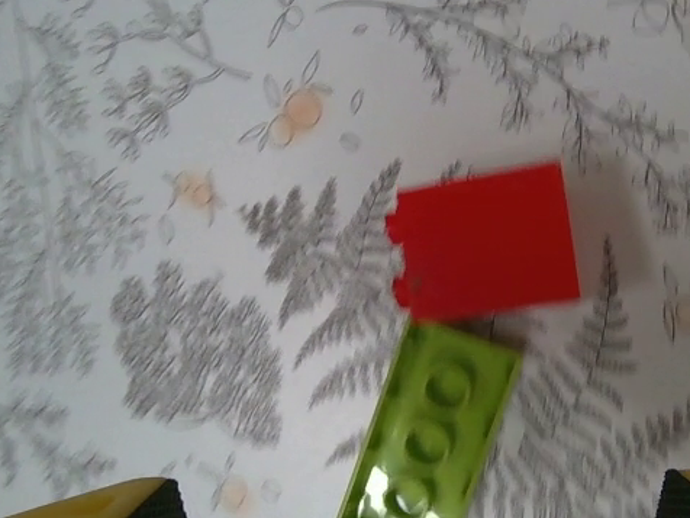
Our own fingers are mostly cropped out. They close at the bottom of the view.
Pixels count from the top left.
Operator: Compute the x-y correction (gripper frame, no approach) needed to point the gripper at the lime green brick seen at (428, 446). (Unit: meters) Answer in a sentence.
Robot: The sideways and vertical offset from the gripper's axis to the lime green brick seen at (428, 446) is 0.003 m to the right and 0.031 m down.
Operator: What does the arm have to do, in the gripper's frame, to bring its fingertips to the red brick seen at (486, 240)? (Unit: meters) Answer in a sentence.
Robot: Seen from the gripper's frame, the fingertips reach the red brick seen at (486, 240) by moving 0.015 m to the right, 0.027 m up and 0.050 m forward.
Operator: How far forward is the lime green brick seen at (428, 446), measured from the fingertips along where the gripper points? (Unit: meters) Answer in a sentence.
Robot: Moving straight along its axis, the tool tip reaches the level of the lime green brick seen at (428, 446) after 0.049 m.
